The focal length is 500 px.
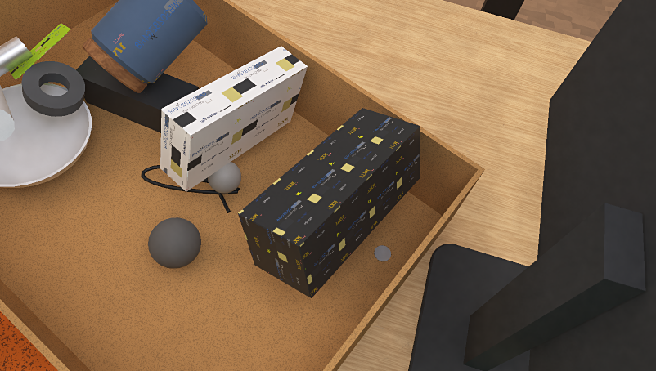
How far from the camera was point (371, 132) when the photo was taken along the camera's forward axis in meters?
0.522

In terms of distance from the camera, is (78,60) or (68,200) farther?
(78,60)

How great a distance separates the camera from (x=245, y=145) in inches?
23.67

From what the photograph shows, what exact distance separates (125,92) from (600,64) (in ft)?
1.728

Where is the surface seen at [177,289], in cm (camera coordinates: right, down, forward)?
(-16.6, 11.5, 55.6)

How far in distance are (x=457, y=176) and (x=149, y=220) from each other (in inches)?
14.22

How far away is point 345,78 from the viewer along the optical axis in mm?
577

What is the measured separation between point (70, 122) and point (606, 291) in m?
0.617

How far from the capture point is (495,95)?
746mm

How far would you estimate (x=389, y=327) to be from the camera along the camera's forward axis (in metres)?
0.558

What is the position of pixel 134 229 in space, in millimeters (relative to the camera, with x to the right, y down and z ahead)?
(-225, 51, 587)

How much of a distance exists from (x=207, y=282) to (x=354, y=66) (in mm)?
384

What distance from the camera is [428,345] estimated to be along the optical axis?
542 mm

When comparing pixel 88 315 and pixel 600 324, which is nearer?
pixel 600 324

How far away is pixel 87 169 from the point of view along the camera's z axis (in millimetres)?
621

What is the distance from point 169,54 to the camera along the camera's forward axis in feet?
1.895

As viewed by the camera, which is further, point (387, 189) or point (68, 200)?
point (68, 200)

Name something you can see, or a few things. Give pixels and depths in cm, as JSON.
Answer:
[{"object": "ball", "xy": [174, 243], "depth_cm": 52.7}, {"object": "box", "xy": [332, 199], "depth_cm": 45.1}, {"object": "card", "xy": [41, 50], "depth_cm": 60.5}]
